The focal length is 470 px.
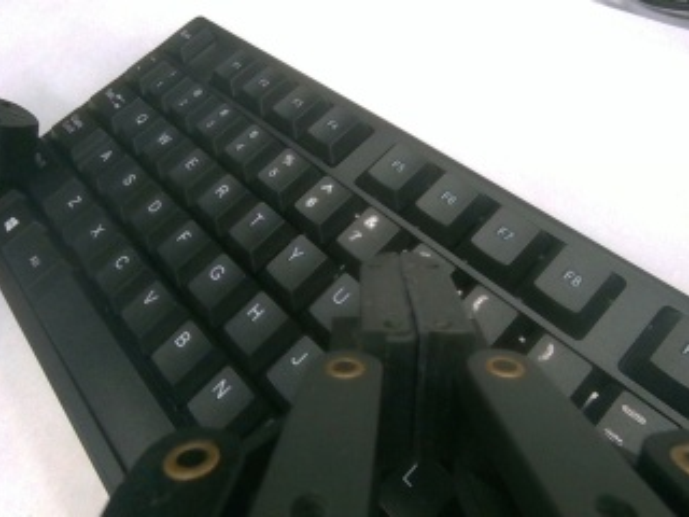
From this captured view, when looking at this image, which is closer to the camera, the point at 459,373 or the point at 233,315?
the point at 459,373

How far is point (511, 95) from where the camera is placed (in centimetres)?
17.2

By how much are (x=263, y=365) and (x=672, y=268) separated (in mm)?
115

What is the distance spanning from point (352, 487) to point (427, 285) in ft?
0.147

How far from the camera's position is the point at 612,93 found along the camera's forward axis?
162mm

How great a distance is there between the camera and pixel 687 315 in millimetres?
99

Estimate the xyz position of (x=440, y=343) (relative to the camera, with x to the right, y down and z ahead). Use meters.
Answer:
(0.015, 0.013, 0.073)

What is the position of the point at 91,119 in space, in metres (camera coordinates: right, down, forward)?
(-0.101, -0.055, 0.188)

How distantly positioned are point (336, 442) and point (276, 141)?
0.391 feet

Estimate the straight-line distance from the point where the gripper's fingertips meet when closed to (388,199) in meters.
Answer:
0.033

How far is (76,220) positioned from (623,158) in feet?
0.599

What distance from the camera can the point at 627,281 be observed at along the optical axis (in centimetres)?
10.8

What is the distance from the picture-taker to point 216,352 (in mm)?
123

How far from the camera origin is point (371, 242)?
127 millimetres

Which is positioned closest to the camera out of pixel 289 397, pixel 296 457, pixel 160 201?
pixel 296 457

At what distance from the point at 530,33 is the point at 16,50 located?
276 mm

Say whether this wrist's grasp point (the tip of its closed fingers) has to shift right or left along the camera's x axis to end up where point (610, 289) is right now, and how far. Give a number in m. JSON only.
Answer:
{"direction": "right", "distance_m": 0.050}

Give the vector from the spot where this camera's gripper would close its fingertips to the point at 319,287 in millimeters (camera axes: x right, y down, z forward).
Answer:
(-18, 1, 14)

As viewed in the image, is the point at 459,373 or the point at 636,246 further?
the point at 636,246

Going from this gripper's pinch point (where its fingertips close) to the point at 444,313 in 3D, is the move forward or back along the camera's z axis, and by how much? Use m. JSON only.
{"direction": "back", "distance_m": 0.035}

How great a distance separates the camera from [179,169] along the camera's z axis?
0.522 ft

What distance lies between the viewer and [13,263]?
6.25 inches

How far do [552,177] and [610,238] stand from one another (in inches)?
1.08

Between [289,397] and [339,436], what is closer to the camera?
[339,436]

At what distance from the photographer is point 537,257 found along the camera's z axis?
0.116 meters

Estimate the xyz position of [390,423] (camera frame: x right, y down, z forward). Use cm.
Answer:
(0.8, 2.7, 7.6)

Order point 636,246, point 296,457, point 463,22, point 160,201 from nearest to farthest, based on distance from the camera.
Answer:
point 296,457
point 636,246
point 160,201
point 463,22
